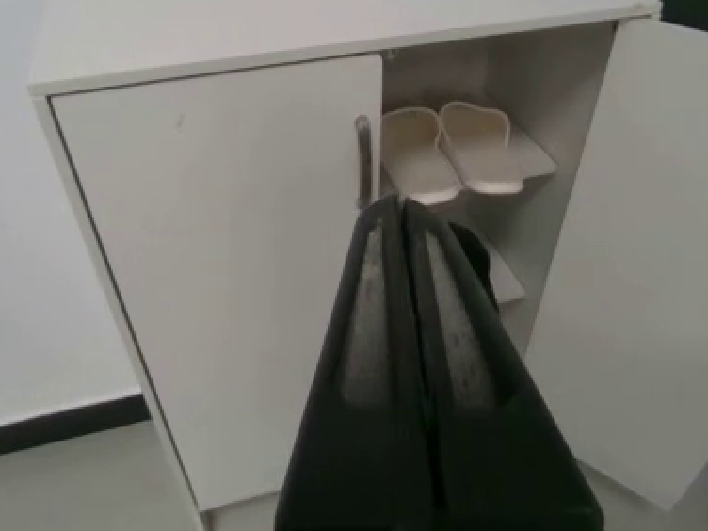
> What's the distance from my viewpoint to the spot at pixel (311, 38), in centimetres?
52.1
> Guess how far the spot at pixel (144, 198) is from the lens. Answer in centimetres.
55.6
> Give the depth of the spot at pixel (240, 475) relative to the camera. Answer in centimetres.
92.5
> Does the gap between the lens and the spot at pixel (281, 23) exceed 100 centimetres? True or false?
False.
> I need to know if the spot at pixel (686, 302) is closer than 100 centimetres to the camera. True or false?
True.
